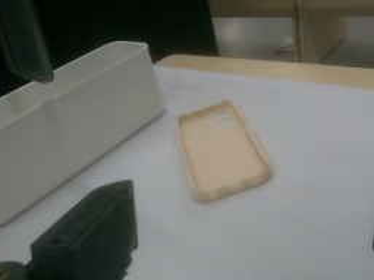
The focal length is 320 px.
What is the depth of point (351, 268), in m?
0.22
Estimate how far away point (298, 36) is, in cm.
177.9
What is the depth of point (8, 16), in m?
0.31
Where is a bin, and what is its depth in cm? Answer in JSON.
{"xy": [41, 132], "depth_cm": 34.1}
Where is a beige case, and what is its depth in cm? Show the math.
Position in the image: (220, 151)
Opposite edges: (184, 162), (253, 139)
Size in the image = √((253 − 184)² + (162 − 139)²) = 73 px
Actual size ≈ 8.3 cm
Distance = focal length × actual size / size in the image = 320 × 8.3 / 73 = 36.4 cm
